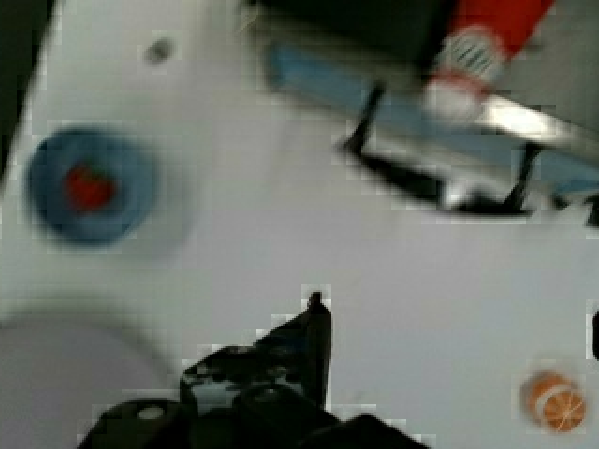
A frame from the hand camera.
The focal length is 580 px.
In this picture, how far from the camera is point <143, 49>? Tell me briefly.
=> Relative to the camera, point <143, 49> sits at a depth of 54.9 cm.
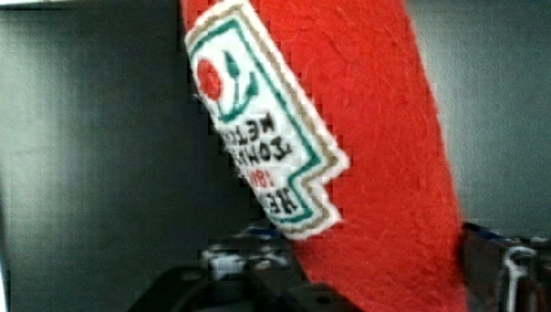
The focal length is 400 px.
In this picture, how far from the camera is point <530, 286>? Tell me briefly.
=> Relative to the camera, point <530, 286> sits at a depth of 10.5 cm.
